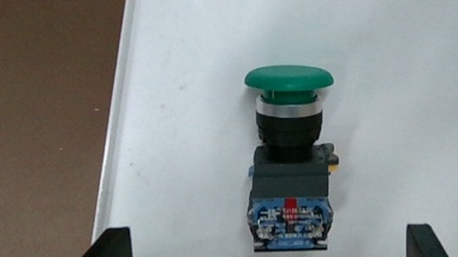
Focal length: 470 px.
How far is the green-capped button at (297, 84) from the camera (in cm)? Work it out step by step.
Physical size ≈ 3.6 cm
Opposite edges: (247, 84), (331, 84)
Apparent size = 331 - 247 = 84 px
Distance = focal length · physical size / apparent size = 470 · 3.6 / 84 = 20.1 cm
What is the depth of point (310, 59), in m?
0.225
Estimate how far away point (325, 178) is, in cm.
20.1
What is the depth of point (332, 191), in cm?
23.4
